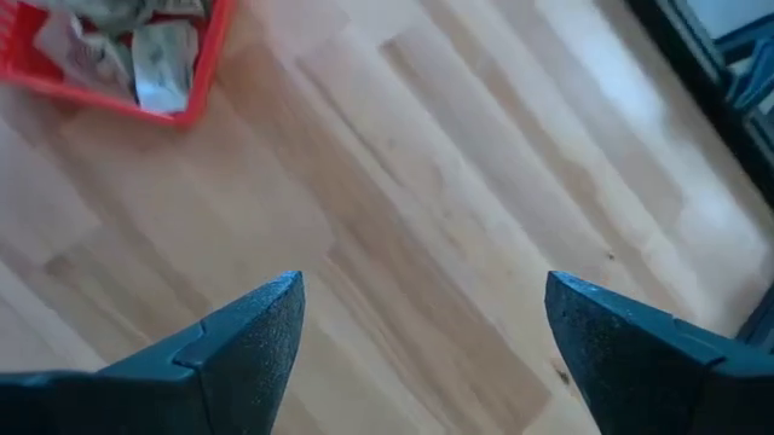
How far in front of the end effector tip, along its axis, is the basket located at (115,67)? Answer in metres.

roughly 0.109 m

Relative to my gripper, is the basket located at (115,67) on the left or the right?

left

image from the wrist: is it up or down to get on the basket located at (115,67)

up

